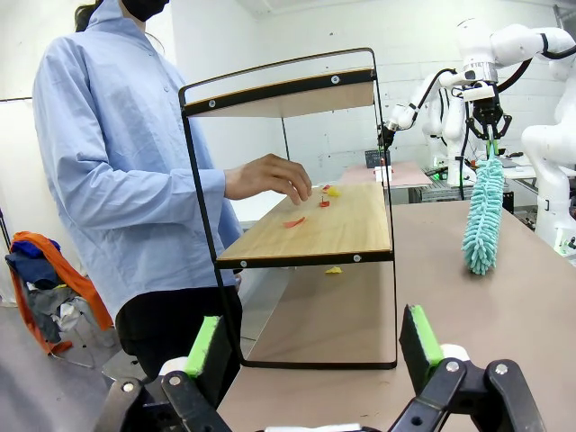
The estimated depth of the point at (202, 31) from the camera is 202.9 cm.
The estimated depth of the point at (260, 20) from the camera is 316.7 cm.
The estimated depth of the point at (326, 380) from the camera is 36.6 cm.
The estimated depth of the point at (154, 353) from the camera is 54.9 cm.
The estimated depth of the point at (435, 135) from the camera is 252.1 cm.
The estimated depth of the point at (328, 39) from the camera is 312.2 cm.
